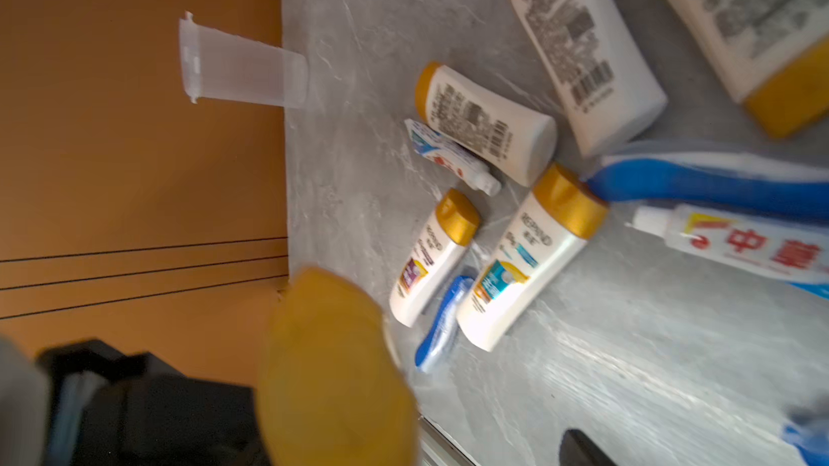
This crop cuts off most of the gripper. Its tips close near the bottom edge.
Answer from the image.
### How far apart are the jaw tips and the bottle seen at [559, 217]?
That's about 0.133 m.

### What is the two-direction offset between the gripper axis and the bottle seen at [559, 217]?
It's 0.073 m right and 0.024 m up.

